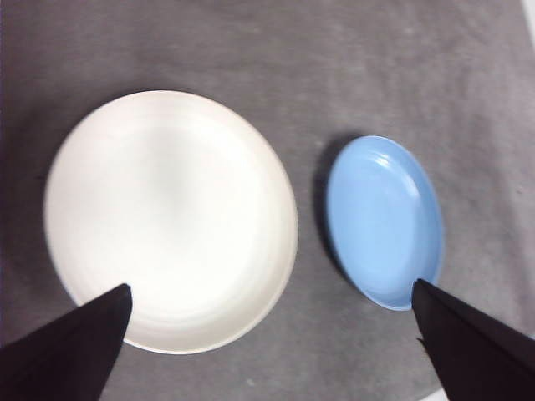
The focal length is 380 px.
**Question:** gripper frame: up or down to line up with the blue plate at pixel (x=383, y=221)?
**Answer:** Down.

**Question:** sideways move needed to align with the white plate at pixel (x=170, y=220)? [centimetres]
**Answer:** Left: 8.5 cm.

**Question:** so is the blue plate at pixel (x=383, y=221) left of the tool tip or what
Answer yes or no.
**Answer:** No.

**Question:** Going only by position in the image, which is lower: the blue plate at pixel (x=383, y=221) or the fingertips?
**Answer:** The fingertips.

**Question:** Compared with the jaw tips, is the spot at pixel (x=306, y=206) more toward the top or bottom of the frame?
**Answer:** Top.

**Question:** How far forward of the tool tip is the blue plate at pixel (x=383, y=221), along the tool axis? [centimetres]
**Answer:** 31.1 cm.

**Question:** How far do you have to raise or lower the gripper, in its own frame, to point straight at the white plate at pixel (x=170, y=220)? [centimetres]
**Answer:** Down: 5.3 cm.

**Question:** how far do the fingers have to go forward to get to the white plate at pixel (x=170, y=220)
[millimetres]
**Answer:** 181 mm.

